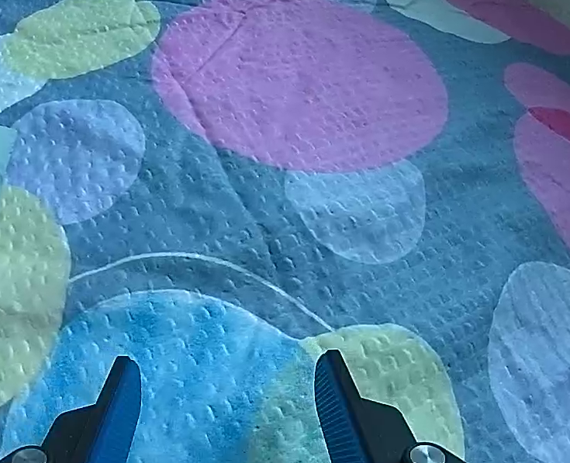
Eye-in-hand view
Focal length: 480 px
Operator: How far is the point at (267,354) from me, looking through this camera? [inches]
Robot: Maybe 6.3in.
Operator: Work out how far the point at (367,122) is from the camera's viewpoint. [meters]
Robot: The depth is 0.241m.
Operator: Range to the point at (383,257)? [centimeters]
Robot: 19.3cm.
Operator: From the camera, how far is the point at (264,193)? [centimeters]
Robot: It's roughly 20.3cm from the lens.
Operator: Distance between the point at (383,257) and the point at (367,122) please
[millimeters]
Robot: 82mm or so.
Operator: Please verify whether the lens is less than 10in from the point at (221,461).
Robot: Yes
